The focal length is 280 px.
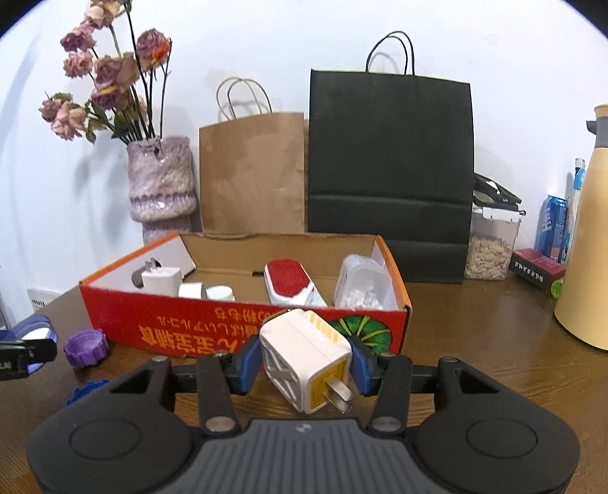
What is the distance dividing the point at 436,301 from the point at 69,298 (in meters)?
0.58

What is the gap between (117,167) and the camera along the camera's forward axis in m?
0.53

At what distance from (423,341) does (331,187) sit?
246 millimetres

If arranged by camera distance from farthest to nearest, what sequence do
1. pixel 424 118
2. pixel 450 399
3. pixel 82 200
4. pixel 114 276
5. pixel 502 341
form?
pixel 82 200 > pixel 424 118 > pixel 114 276 > pixel 502 341 > pixel 450 399

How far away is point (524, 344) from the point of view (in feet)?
0.80

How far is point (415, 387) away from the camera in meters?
0.09

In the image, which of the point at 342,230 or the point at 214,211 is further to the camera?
the point at 214,211

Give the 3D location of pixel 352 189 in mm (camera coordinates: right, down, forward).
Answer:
(67, -123, 391)

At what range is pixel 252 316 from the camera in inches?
8.18

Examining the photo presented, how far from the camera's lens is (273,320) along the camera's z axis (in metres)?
0.14

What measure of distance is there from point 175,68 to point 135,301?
0.53 meters

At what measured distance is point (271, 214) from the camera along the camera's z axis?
1.473ft

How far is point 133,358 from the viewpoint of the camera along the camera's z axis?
0.24 metres

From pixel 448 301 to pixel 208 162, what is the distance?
0.46m

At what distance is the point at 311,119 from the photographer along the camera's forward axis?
0.37 meters

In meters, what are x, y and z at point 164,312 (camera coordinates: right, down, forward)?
(-0.121, 0.033, 0.220)

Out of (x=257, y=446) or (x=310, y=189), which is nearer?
(x=257, y=446)

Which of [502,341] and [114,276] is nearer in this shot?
[502,341]

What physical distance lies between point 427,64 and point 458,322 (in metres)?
0.46

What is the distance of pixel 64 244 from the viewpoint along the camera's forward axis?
2.088 ft

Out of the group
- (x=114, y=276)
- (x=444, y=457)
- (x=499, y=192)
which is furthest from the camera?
(x=499, y=192)

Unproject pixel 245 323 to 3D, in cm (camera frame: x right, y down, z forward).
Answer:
(-4.7, 3.8, 21.2)

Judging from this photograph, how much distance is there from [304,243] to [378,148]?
17.8 cm
